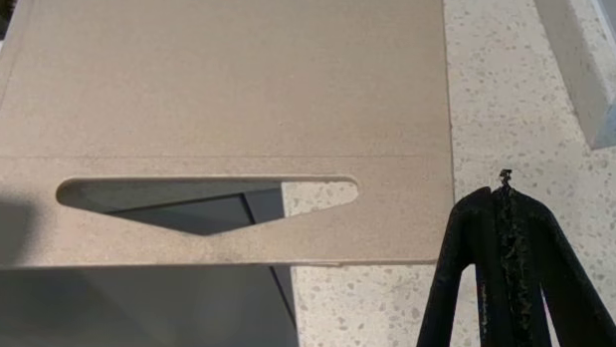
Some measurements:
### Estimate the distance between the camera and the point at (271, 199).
That's 349 millimetres.

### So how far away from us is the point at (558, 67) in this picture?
It's roughly 374 millimetres from the lens.

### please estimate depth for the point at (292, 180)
About 345 millimetres from the camera.

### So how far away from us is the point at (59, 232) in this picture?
The camera is 337 millimetres from the point at (59, 232).

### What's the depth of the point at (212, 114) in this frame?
The point at (212, 114) sits about 371 millimetres away.

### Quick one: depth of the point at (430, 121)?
358 millimetres.

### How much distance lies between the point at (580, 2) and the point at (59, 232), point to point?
About 296 millimetres.

